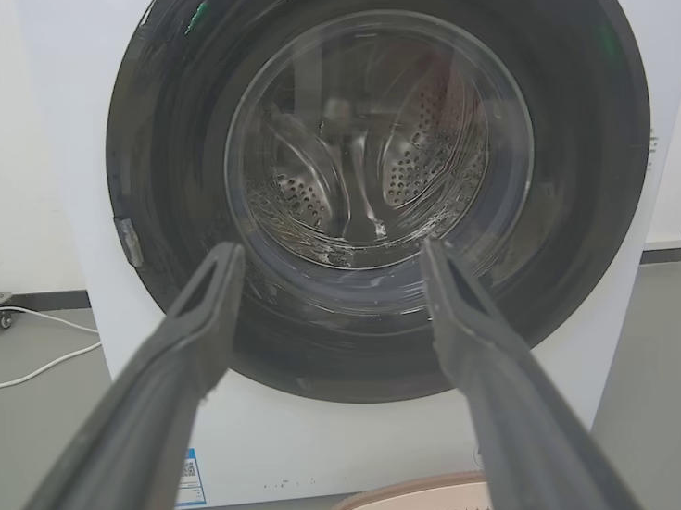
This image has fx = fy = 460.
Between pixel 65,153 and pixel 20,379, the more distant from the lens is pixel 20,379.
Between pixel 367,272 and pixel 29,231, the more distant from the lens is pixel 29,231.
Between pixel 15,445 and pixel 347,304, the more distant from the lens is pixel 15,445.
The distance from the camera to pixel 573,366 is 58 cm.
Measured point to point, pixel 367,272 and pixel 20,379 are 80 cm apart.
